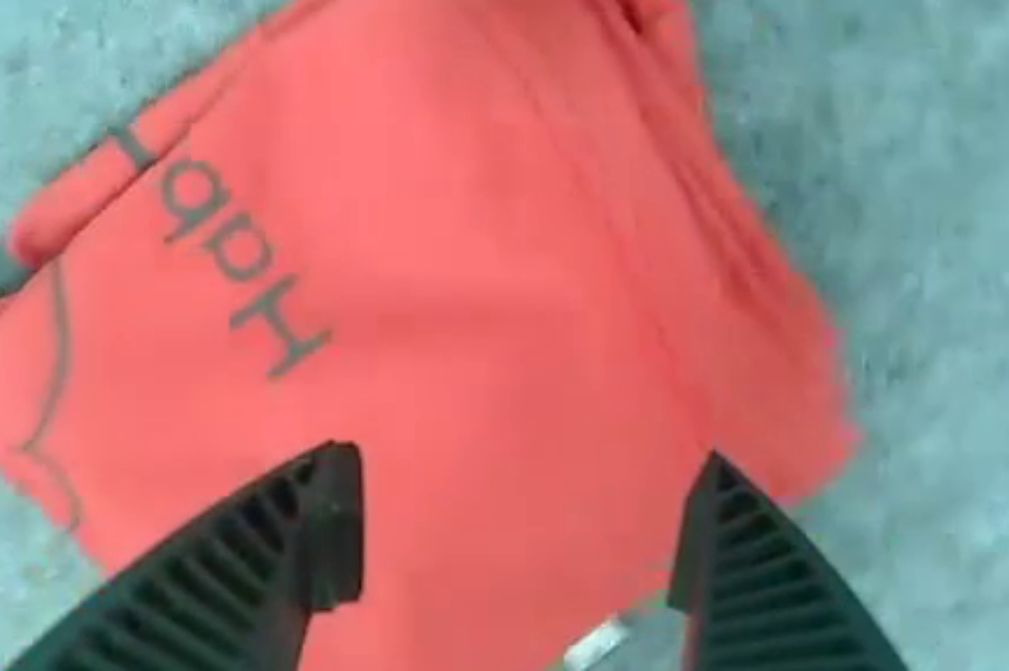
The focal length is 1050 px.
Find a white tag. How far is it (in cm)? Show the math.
Pixel: (597, 641)
Edges: (568, 666), (623, 624)
Size in pixels = sqrt((623 - 568)**2 + (666 - 624)**2) = 69 px
Actual size ~ 1.7 cm
Distance from the camera = focal length * actual size / size in pixels = 1050 * 1.7 / 69 = 25.9 cm
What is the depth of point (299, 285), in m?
0.225
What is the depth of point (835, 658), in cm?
9.4
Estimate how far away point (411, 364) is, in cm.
22.8
